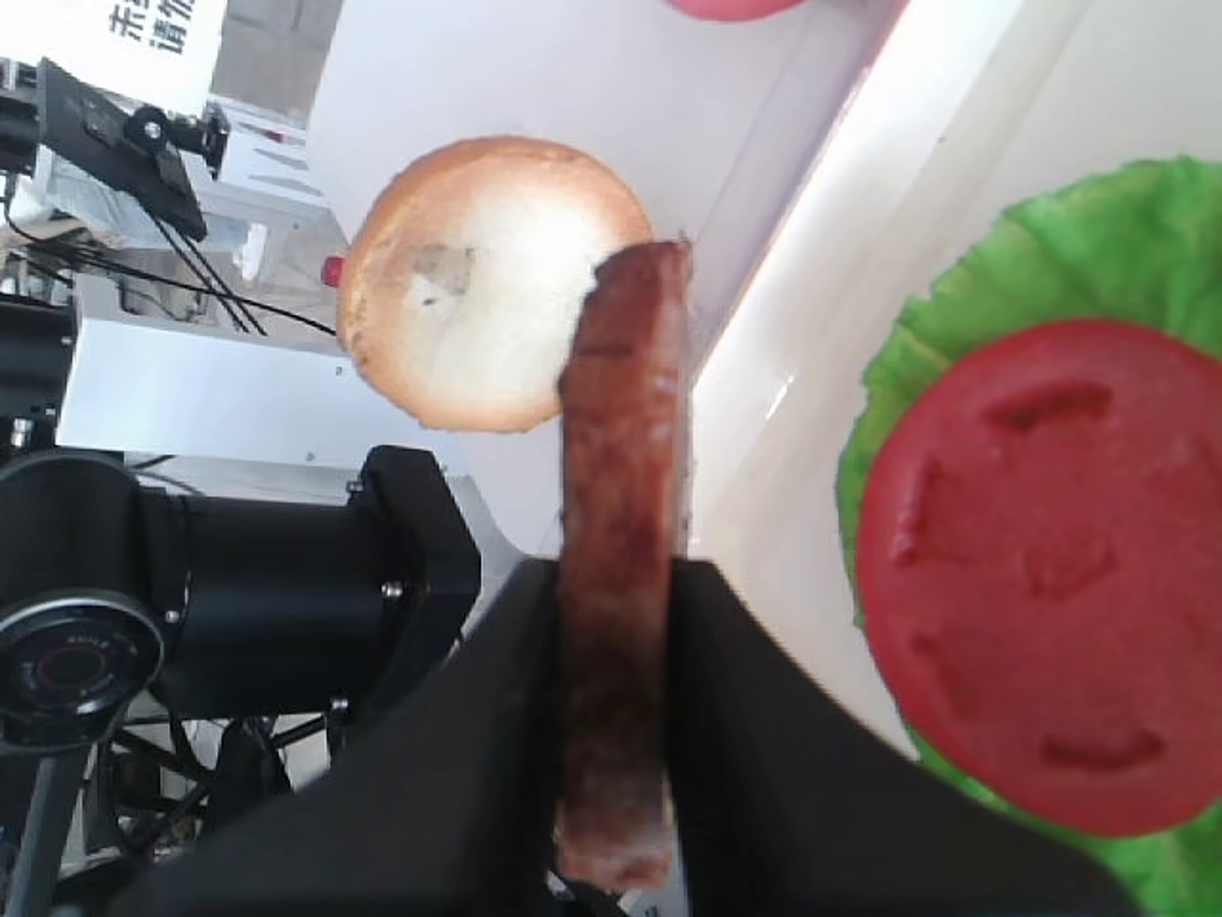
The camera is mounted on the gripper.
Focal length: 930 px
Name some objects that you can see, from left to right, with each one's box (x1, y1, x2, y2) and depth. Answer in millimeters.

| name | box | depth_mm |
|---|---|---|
| white tray | [309, 0, 901, 552] | 293 |
| white tray | [695, 0, 1222, 745] | 222 |
| green lettuce leaf | [836, 159, 1222, 917] | 166 |
| red tomato slice | [855, 319, 1222, 835] | 162 |

